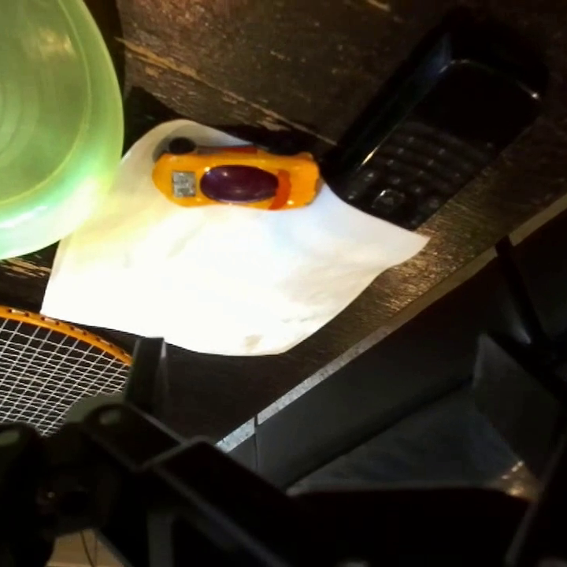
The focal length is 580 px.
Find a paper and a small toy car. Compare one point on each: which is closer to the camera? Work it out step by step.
Paper: pixel (226, 278), depth: about 31.8 cm
Small toy car: pixel (243, 176), depth: about 25.4 cm
Depths: 25.4 < 31.8
Closer: small toy car
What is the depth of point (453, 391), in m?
0.687
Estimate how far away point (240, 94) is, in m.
0.240
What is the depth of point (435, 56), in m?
0.216
